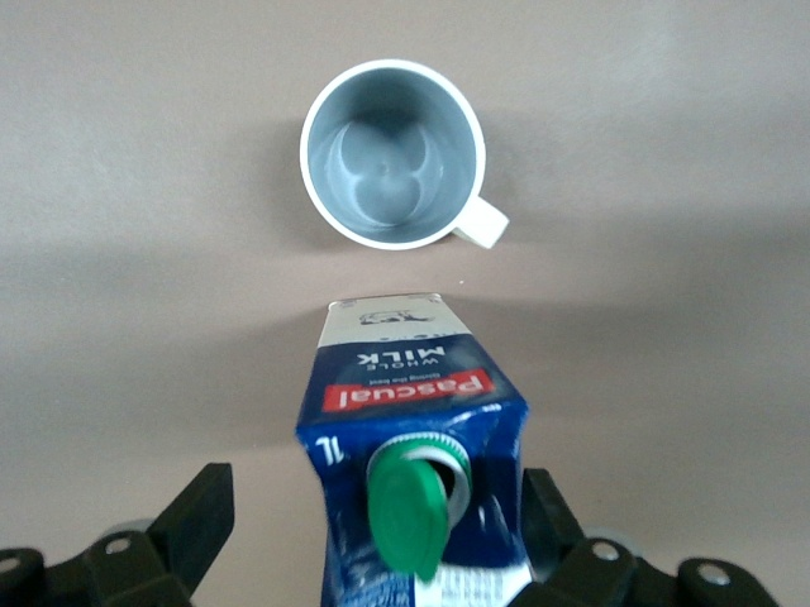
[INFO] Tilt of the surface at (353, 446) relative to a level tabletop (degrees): 3
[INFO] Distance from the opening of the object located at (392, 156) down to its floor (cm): 9.4
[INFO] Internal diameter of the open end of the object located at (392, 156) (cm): 7.7
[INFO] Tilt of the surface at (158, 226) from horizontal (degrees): 0
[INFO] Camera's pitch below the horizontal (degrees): 77
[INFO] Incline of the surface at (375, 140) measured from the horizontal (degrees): 4
